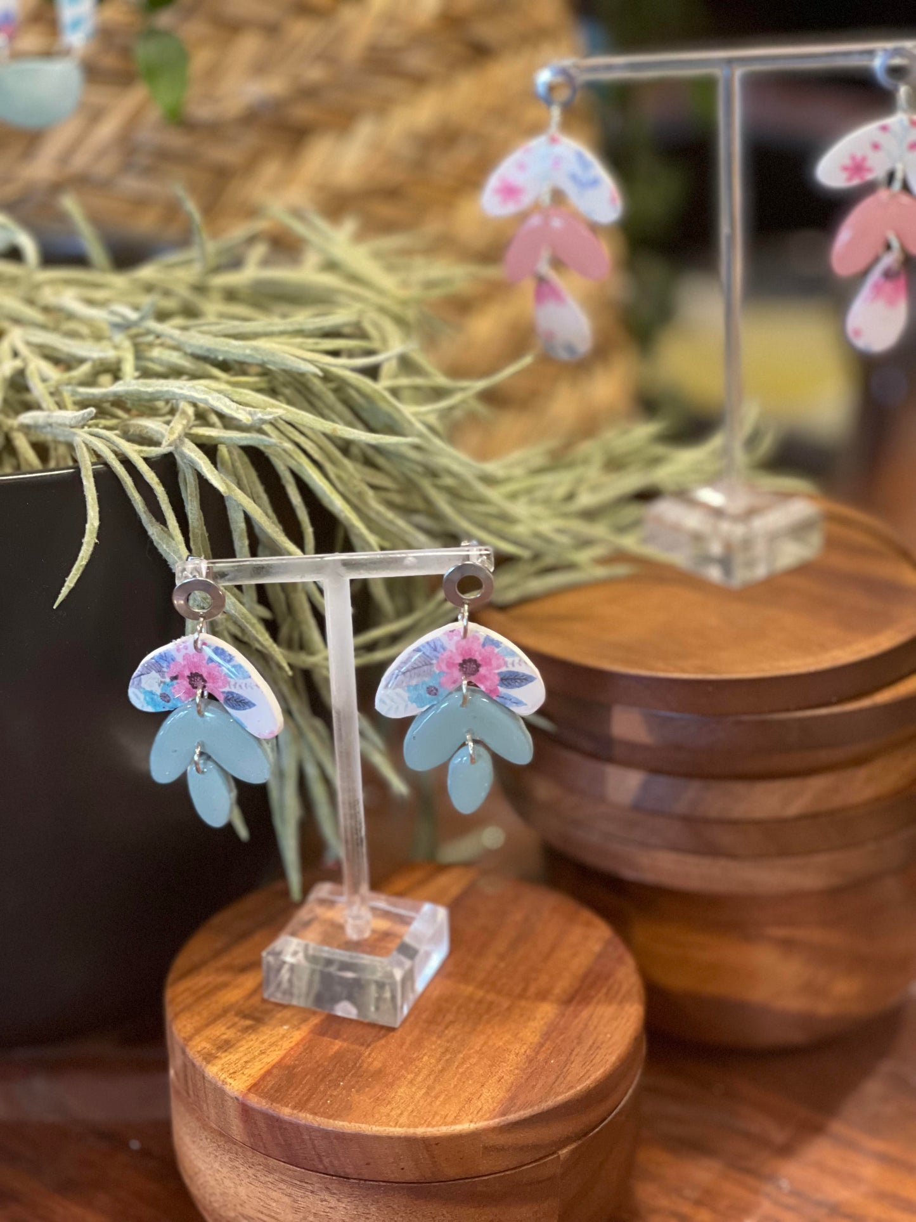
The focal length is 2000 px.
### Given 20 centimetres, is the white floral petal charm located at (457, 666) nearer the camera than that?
no

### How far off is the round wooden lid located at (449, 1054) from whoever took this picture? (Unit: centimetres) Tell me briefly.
The round wooden lid located at (449, 1054) appears at a camera distance of 40.0 centimetres.

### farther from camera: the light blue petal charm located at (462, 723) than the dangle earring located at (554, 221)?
no

